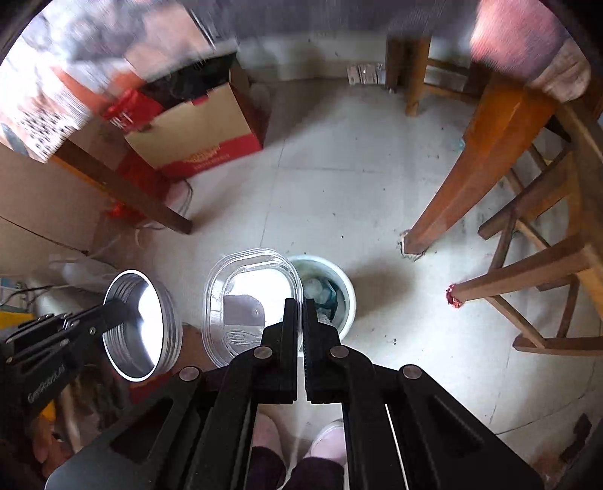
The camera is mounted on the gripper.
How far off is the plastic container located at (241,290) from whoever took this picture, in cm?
Depth: 14.5 cm.
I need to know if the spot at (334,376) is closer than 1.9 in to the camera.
No
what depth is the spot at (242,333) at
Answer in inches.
About 5.4 in.
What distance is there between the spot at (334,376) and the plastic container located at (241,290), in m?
It's about 0.091 m.
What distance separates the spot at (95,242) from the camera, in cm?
Close to 72.8 cm.
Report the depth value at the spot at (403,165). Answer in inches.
That's 24.1 in.
